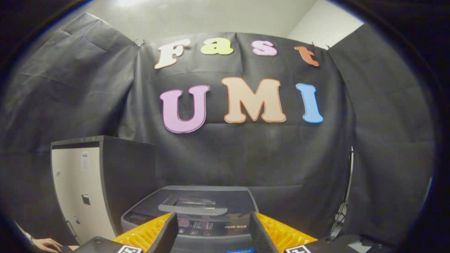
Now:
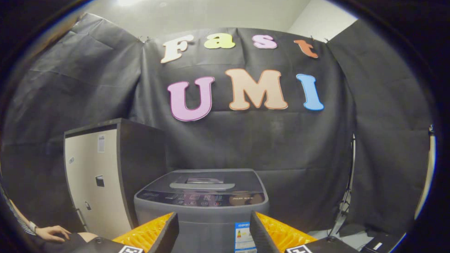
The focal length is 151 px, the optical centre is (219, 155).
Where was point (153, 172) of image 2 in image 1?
[141, 190]
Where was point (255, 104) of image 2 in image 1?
[252, 116]
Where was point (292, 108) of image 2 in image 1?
[290, 120]
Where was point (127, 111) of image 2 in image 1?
[118, 120]
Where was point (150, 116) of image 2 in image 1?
[141, 126]
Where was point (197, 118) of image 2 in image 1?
[190, 130]
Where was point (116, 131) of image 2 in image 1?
[98, 149]
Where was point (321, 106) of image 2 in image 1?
[321, 119]
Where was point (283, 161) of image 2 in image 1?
[279, 176]
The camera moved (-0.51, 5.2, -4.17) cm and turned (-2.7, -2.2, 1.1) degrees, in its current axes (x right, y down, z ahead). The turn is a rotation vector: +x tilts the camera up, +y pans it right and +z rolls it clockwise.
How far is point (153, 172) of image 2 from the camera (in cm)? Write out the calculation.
Match in image 1: (141, 190)
Lens distortion: too large to triangulate
Estimated depth ≈ 53.9 cm
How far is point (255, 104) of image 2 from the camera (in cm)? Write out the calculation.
Match in image 1: (252, 116)
Lens distortion: too large to triangulate
Estimated depth ≈ 75.6 cm
